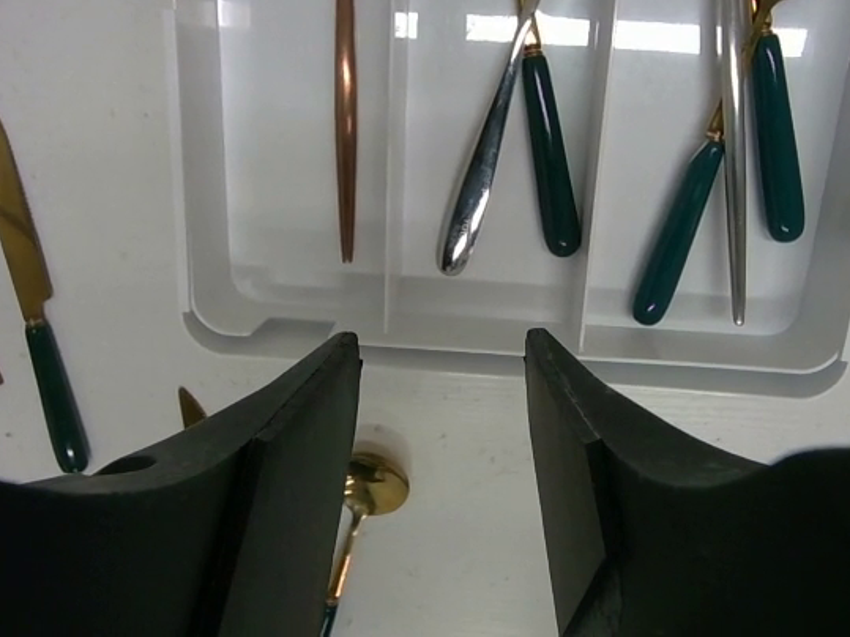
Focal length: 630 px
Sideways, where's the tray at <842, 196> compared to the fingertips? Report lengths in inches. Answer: Right 6.2 in
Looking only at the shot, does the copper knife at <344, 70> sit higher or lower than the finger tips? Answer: Higher
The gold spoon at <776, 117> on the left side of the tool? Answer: No
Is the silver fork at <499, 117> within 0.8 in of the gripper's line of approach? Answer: No
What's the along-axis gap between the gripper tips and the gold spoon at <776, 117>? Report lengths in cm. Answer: 12.0 cm
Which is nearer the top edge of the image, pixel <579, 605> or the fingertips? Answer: The fingertips
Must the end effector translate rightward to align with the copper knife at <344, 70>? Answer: No
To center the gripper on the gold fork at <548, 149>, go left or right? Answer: Right
